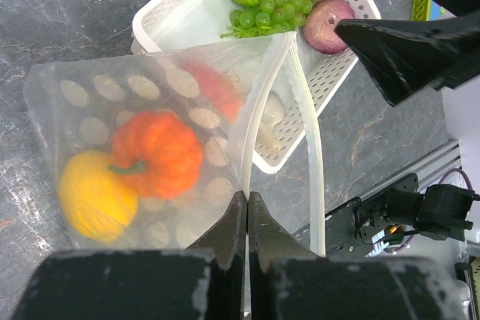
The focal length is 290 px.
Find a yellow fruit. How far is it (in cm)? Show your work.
Pixel: (98, 201)
Endpoints: (69, 160), (120, 234)
Size in the image = √((120 − 69)² + (234 − 160)²) = 90 px
Actual size ≈ 8.6 cm
Depth = focal length × actual size / size in the image = 290 × 8.6 / 90 = 27.7 cm
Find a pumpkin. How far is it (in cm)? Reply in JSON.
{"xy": [156, 144], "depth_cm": 23.7}
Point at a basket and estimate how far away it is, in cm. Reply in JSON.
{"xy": [327, 69], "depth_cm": 41.8}
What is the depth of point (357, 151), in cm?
52.4
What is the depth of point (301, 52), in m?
0.44
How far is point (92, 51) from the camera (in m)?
0.30
